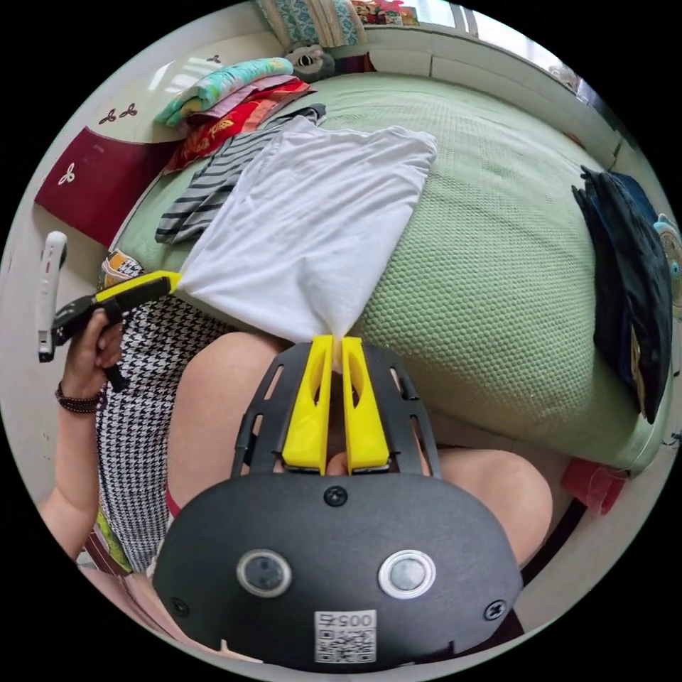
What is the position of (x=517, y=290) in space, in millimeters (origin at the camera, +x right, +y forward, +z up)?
(175, 149, 56)

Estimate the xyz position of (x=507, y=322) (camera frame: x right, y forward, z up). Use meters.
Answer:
(0.154, 0.148, 0.022)

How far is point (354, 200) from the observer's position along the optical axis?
200 mm

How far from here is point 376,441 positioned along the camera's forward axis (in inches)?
2.56

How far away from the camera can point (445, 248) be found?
0.172 metres

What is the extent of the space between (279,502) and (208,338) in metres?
0.637

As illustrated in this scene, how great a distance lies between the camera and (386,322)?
181mm

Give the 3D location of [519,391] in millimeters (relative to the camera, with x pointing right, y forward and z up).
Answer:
(172, 145, -44)

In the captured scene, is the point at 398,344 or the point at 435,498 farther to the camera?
the point at 398,344

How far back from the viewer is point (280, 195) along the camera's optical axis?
21.0cm

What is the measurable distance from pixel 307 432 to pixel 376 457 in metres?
0.026

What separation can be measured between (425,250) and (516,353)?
133 mm

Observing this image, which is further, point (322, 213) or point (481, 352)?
point (322, 213)

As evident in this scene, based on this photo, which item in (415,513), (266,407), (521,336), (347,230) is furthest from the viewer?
(347,230)

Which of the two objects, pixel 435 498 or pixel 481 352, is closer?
pixel 435 498

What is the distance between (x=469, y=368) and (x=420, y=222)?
16.2 cm

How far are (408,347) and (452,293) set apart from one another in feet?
0.218

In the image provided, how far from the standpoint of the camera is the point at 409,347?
176 mm

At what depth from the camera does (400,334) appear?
0.177m

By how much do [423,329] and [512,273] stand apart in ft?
0.394

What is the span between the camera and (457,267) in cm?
16.6

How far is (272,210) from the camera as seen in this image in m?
0.207

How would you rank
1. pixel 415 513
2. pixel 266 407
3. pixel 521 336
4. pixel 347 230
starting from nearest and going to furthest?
pixel 415 513, pixel 266 407, pixel 521 336, pixel 347 230
